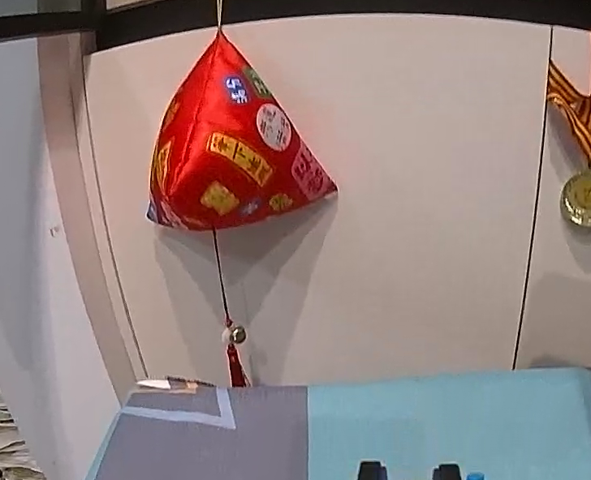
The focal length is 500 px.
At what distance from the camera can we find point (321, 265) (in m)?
0.59

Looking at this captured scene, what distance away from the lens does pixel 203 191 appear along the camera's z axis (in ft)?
1.34

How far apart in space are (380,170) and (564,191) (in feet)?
0.70

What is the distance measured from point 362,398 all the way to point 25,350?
50.0cm

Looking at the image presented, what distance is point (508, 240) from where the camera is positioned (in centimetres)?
54.9

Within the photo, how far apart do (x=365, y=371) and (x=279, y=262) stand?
191 millimetres

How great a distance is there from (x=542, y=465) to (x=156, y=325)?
516 mm

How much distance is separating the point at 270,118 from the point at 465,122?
20.8 cm

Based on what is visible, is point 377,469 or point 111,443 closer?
point 377,469

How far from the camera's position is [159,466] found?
0.34 meters

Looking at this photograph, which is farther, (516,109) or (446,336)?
(446,336)

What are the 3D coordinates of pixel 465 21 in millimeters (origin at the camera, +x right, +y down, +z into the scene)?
(161, -240, 471)

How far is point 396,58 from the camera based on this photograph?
1.625ft

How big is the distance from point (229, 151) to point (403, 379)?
0.24m

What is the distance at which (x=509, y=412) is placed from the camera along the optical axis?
0.34 meters

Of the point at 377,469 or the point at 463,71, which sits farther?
the point at 463,71

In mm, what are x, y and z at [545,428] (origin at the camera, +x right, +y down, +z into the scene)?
(187, 139, 321)

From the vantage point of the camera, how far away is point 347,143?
53.5 centimetres

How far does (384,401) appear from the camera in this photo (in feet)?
1.24

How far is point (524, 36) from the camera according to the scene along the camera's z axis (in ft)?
1.53

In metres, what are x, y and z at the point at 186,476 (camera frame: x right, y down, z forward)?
(-0.086, 0.162, 0.324)

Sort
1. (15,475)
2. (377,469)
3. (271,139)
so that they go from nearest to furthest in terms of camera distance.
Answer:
(377,469), (271,139), (15,475)

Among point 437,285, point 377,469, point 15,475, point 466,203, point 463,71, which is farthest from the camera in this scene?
point 15,475
